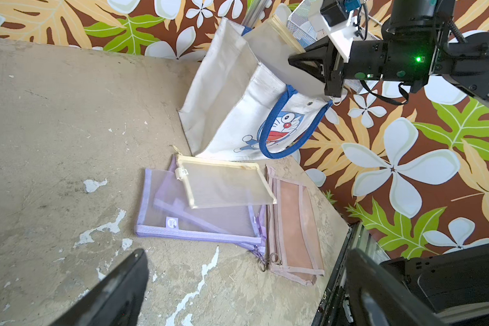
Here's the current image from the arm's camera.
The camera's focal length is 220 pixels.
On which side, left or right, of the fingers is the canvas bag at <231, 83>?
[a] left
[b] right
a
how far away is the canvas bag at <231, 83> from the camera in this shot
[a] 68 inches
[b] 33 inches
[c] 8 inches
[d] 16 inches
d
